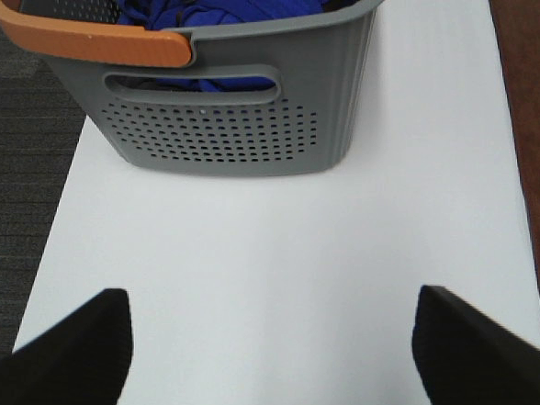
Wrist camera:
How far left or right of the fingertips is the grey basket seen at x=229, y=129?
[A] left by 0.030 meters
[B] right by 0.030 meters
[A] left by 0.030 meters
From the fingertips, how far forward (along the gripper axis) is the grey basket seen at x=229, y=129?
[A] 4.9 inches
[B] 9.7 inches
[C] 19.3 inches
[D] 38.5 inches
[B] 9.7 inches
